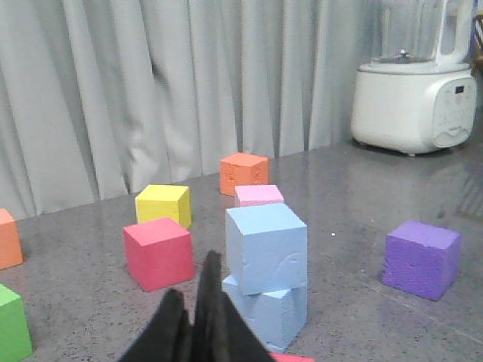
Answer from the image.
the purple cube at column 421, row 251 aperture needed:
8 cm
